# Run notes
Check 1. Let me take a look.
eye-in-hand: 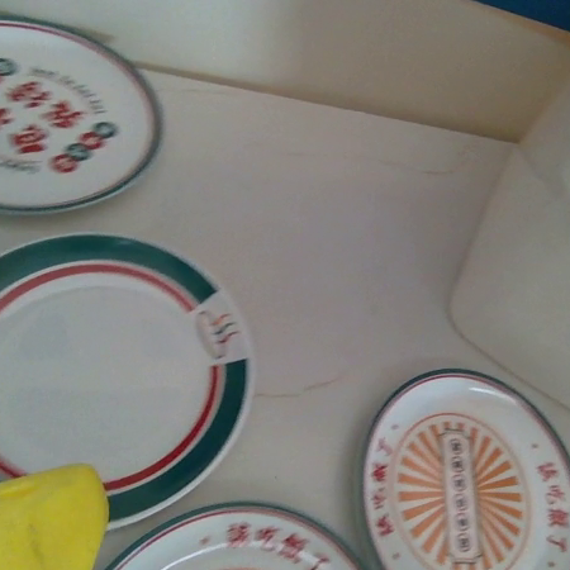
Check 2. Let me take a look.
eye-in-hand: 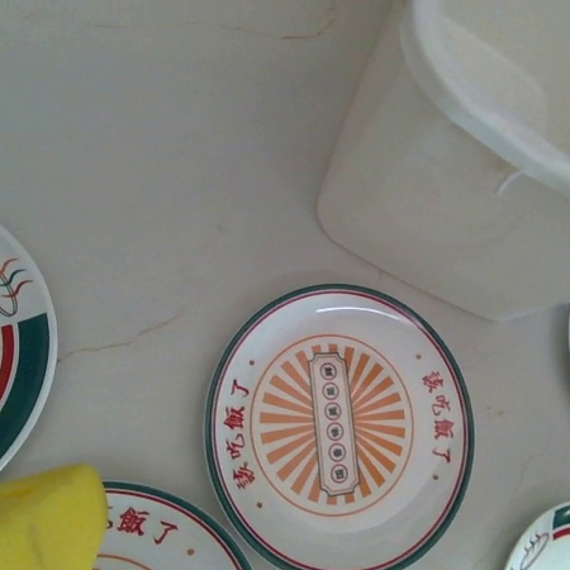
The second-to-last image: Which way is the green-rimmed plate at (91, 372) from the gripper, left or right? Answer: Left
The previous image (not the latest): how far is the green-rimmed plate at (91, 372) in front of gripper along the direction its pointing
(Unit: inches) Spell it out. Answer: Seven inches
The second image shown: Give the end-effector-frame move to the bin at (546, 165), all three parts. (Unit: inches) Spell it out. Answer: Right by three inches, up by one inch and forward by six inches
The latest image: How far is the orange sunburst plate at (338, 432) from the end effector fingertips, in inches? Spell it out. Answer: Nine inches
